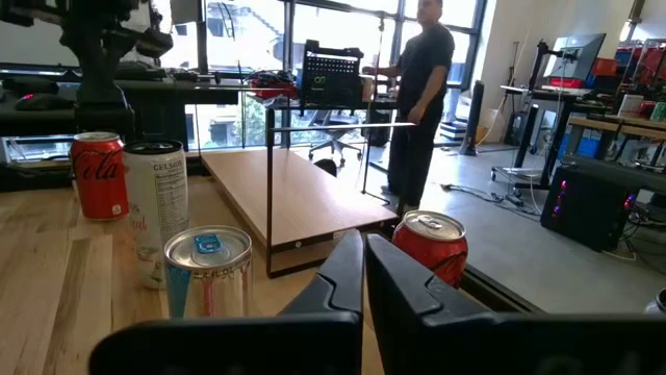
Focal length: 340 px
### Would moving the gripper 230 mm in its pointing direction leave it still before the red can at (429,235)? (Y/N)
N

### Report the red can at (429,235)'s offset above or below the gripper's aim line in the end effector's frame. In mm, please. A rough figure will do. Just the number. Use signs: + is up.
-75

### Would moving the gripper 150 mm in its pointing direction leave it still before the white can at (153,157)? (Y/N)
Y

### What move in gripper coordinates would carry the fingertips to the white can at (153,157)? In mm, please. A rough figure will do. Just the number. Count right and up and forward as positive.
-184, -28, +207

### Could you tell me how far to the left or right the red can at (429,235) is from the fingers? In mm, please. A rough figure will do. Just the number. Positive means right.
+61

